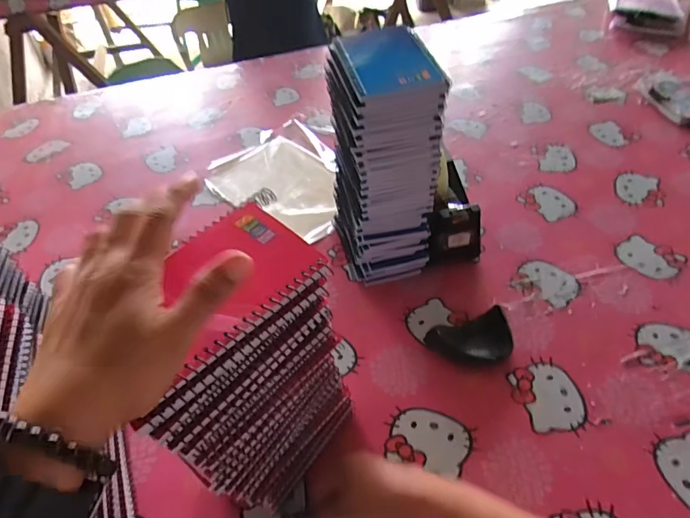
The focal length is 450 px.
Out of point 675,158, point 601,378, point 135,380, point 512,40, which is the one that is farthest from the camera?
point 512,40

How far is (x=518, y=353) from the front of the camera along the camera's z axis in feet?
1.75

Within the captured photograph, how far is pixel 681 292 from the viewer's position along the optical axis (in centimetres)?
58.3

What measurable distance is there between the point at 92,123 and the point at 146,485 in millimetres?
788

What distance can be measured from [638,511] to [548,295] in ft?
0.84

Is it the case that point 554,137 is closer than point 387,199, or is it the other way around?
point 387,199

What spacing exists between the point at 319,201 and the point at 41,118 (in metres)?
0.71

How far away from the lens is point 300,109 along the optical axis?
0.94 meters

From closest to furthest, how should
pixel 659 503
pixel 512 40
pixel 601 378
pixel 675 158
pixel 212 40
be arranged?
pixel 659 503
pixel 601 378
pixel 675 158
pixel 512 40
pixel 212 40

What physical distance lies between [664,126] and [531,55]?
34.8cm

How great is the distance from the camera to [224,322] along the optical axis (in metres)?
0.25

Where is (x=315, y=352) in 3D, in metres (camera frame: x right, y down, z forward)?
(-0.023, 0.071, 0.340)

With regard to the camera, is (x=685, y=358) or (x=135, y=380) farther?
(x=685, y=358)

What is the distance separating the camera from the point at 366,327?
0.57 m

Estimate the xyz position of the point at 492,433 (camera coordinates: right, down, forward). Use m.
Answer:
(0.158, 0.187, 0.477)

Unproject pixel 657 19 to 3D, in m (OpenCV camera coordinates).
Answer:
(0.785, -0.602, 1.118)

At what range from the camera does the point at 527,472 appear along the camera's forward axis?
0.45 meters

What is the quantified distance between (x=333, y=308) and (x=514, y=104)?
24.04 inches

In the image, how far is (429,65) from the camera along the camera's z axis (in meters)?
0.42

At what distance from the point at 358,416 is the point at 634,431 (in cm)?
29.2

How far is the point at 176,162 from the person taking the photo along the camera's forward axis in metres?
0.83

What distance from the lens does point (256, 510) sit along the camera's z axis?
0.44m

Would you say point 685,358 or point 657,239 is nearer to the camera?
point 685,358
